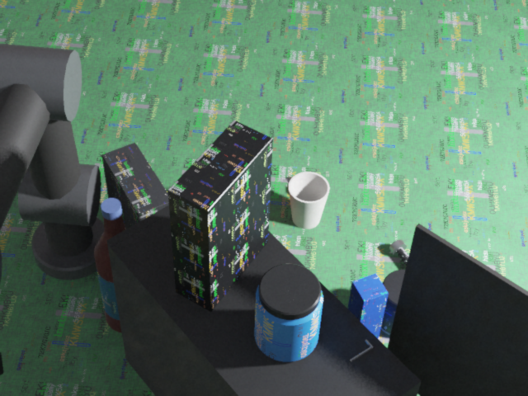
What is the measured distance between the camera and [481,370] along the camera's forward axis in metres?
1.36

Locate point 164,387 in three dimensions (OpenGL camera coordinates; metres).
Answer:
(-0.157, -0.299, -1.525)

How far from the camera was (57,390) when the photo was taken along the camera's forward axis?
1.60 metres

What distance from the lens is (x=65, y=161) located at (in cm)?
155.2

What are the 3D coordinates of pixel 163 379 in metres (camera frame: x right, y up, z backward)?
(-0.156, -0.282, -1.505)

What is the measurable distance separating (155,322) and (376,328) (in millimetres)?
405

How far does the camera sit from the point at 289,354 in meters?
1.26

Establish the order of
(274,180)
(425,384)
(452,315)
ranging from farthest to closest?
(274,180)
(425,384)
(452,315)

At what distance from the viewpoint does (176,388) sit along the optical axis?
147.4cm

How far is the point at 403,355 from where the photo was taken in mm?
1474

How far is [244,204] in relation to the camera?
1255 millimetres

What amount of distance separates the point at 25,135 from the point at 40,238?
0.42 metres

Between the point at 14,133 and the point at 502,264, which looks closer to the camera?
the point at 14,133

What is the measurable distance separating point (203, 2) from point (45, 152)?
2.837 ft

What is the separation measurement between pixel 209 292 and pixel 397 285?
0.46 metres

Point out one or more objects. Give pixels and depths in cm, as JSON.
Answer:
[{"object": "cup", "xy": [308, 192], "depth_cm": 183.7}]

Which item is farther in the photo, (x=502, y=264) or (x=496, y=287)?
(x=502, y=264)

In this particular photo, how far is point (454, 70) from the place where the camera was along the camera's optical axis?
2.13 meters
